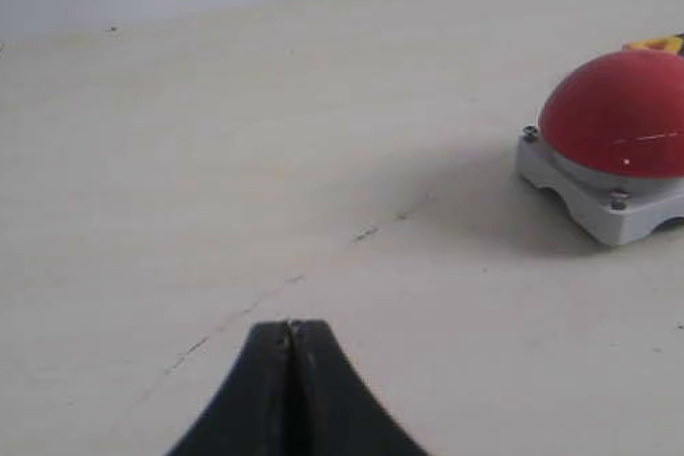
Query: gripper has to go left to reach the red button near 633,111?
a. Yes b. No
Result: b. No
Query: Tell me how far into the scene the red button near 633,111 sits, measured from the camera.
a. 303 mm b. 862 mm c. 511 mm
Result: a. 303 mm
